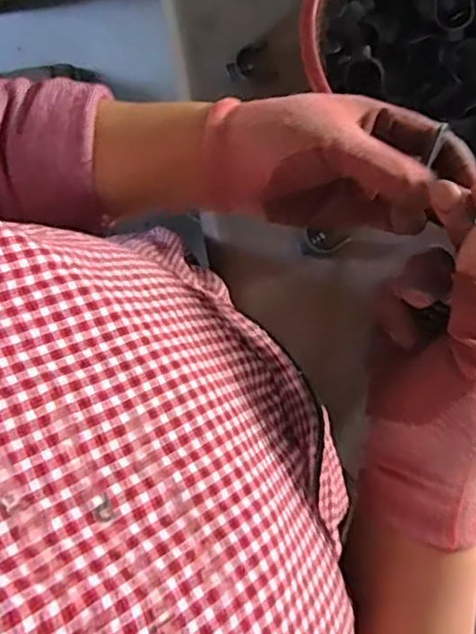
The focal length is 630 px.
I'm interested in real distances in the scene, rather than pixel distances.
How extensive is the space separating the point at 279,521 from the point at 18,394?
0.345 ft

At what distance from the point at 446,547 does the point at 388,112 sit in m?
0.211

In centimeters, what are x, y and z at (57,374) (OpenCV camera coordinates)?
(-5.7, 1.5, 22.7)

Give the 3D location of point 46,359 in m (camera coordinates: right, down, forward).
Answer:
(-0.062, 0.010, 0.229)

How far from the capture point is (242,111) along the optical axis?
0.328 meters

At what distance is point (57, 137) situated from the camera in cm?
33.4

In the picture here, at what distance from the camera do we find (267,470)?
0.270 metres

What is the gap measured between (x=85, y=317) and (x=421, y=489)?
6.42 inches

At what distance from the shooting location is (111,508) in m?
0.220

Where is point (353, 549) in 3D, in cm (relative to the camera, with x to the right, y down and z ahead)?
(5.7, 10.4, 33.2)

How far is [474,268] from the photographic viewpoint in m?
0.275

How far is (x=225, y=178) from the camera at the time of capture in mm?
333

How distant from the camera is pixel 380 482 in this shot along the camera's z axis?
31.3 cm

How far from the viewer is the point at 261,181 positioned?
0.325 meters

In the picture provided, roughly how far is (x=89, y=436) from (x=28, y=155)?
0.174 m

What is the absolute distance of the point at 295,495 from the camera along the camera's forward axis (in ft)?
0.938
